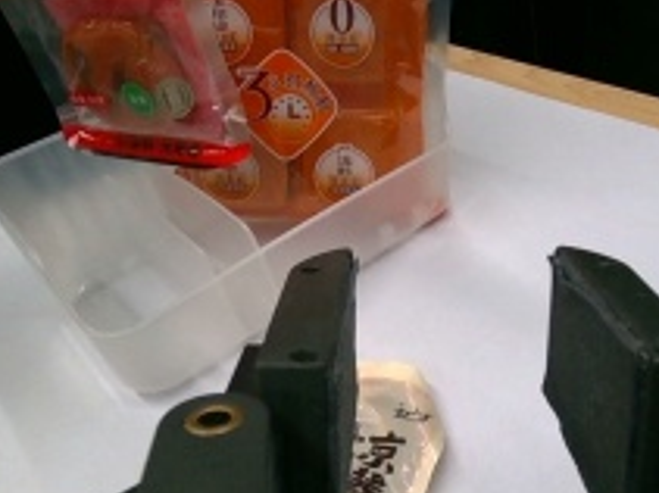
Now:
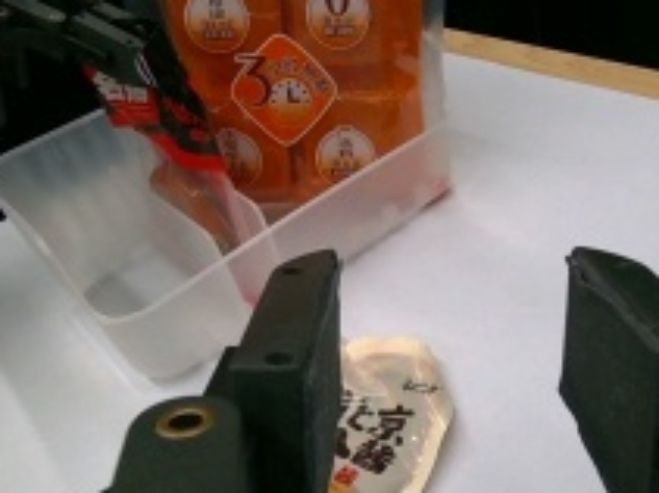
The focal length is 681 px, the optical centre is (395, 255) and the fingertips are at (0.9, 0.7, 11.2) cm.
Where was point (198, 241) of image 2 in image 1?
[192, 256]
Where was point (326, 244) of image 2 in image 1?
[339, 245]
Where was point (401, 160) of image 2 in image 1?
[400, 180]
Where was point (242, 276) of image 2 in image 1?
[235, 293]
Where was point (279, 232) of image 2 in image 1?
[273, 251]
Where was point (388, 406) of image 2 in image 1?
[380, 433]
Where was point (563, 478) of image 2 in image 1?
out of view
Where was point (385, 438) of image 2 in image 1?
[376, 466]
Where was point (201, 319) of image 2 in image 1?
[194, 335]
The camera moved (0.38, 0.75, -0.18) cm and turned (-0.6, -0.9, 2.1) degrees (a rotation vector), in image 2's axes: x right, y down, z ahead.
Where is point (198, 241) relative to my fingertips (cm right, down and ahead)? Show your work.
Match in image 1: (192, 256)
Lens distortion: small
Corrected for the turn = (192, 256) rotated by (0.6, 0.9, -2.1) degrees = (204, 256)
Parallax in y = 256 - 241 = 15 px
Pixels from centre = 256 - 255 = 1 px
Depth = (focal length * move down - pixels from centre * move ahead) / parallax = (681 * 0.75 - 1 * (-0.18)) / 15 = (510.75 - (-0.18)) / 15 = 510.93 / 15 = 34.1 cm
Right of the camera = (x - centre x) * depth / focal length = (198 - 395) * 34.1 / 681 = -9.9 cm
Down from the camera = (y - centre y) * depth / focal length = (241 - 255) * 34.1 / 681 = -0.7 cm
From the fingertips = (right, down, depth) - fingertips = (-9.9, -0.7, 34.1) - (0.9, 0.7, 11.2) = (-10.8, -1.4, 22.9) cm
Is that point where the fingertips would close? no
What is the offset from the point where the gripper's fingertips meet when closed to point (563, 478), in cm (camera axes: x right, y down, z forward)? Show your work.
Match in image 1: out of view, so can't triangulate
Depth by eye: about 25.0 cm
Right of the camera = (x - centre x) * depth / focal length = (563 - 395) * 25.0 / 681 = 6.2 cm
Down from the camera = (y - centre y) * depth / focal length = (478 - 255) * 25.0 / 681 = 8.2 cm
From the fingertips = (right, down, depth) - fingertips = (6.2, 8.2, 25.0) - (0.9, 0.7, 11.2) = (5.3, 7.5, 13.8) cm
Is that point where the fingertips would close? no
